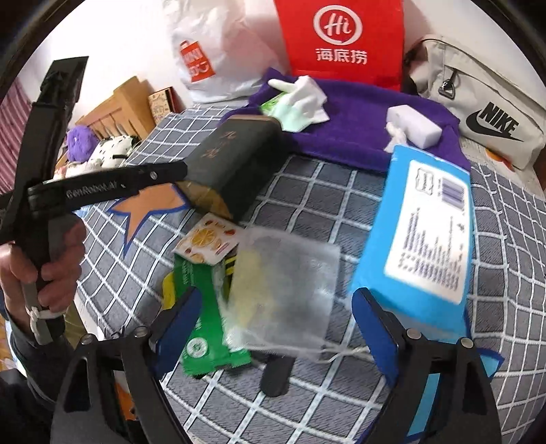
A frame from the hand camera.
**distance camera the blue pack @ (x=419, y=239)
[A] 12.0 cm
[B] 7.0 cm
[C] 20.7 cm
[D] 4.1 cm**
[A]

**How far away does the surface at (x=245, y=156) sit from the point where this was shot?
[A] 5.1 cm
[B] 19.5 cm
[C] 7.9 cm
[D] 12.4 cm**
[B]

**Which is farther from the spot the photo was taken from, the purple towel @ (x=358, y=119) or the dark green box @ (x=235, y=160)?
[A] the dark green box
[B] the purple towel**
[B]

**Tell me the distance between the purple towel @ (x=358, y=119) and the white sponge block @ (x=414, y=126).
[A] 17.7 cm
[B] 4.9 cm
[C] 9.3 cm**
[C]

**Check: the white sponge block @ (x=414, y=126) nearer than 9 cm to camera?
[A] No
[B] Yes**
[A]

